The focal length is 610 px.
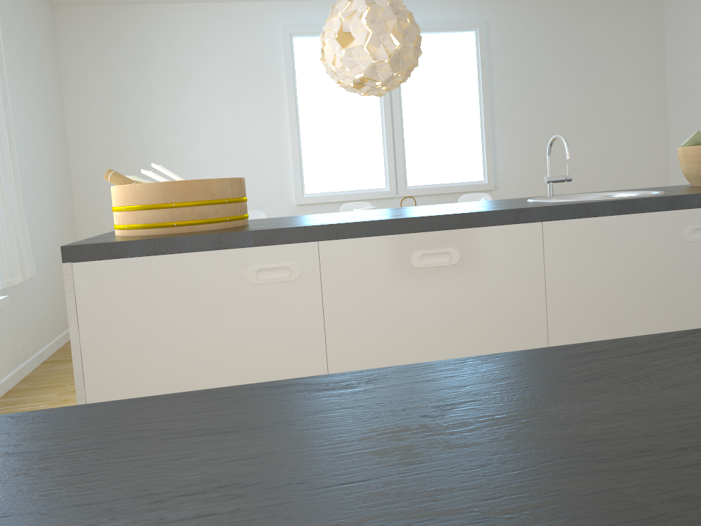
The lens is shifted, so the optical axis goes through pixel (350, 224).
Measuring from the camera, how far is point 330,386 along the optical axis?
29 centimetres

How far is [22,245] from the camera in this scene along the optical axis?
11.9 feet

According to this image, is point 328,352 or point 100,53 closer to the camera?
point 328,352

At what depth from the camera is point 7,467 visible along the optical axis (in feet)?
0.73

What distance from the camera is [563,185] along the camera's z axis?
590cm

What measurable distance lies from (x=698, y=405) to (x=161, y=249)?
53.1 inches

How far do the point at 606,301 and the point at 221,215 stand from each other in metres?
1.07

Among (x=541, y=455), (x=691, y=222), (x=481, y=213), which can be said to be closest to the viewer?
(x=541, y=455)

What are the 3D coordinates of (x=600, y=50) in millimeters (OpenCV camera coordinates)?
(2427, -1695, 5892)

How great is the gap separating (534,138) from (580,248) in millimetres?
4445

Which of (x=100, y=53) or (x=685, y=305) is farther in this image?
(x=100, y=53)

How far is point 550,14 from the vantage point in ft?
19.0

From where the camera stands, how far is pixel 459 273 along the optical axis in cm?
157

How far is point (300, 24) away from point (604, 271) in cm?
437

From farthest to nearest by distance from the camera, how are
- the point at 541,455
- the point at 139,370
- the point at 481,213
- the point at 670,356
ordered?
the point at 481,213 > the point at 139,370 > the point at 670,356 > the point at 541,455

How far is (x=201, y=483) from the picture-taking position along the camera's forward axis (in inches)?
7.8

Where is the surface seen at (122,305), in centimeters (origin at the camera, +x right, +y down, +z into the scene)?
(-54, 19, 144)

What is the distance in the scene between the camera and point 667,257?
5.50 ft

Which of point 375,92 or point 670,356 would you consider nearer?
point 670,356

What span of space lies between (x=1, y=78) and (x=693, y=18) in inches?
226

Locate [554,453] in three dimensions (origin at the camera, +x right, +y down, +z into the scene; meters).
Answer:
(0.07, 0.08, 0.20)

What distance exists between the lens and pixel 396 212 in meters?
1.82

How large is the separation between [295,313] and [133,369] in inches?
16.1
